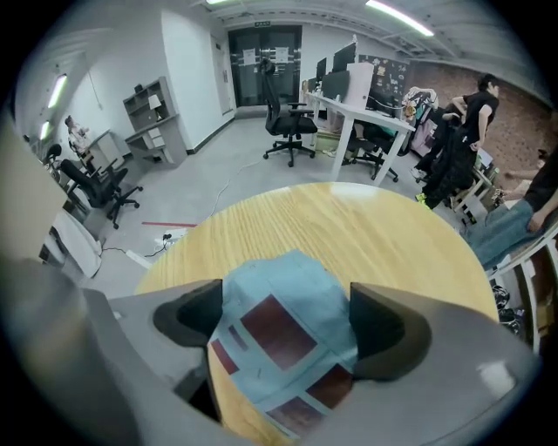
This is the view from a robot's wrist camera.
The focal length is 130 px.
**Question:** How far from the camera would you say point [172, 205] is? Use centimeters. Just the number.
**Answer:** 110.9

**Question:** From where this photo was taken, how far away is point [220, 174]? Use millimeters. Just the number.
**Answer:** 1384

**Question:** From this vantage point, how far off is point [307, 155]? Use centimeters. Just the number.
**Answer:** 164.5

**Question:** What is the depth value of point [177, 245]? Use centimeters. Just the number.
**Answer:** 13.4

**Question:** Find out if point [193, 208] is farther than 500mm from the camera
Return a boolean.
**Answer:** True

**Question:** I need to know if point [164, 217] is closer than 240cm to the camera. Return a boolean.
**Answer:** True

